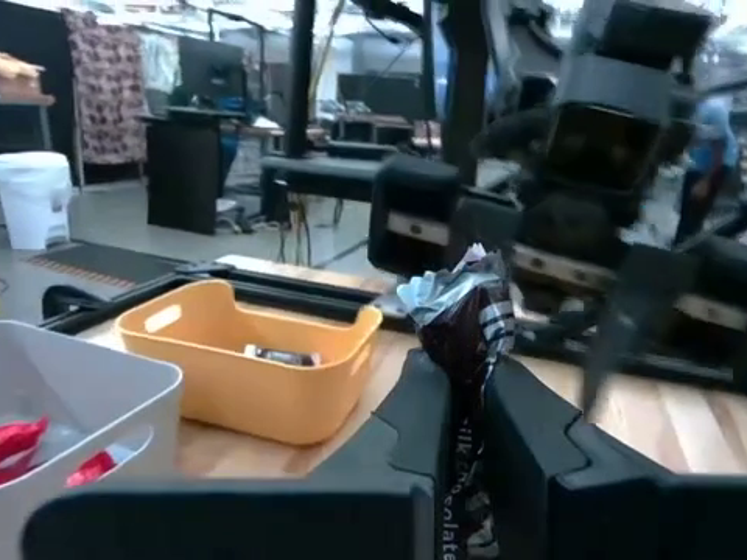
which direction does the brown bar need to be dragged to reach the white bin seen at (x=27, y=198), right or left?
left
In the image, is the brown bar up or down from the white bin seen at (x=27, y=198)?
down
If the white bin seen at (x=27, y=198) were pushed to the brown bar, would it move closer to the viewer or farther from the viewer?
closer
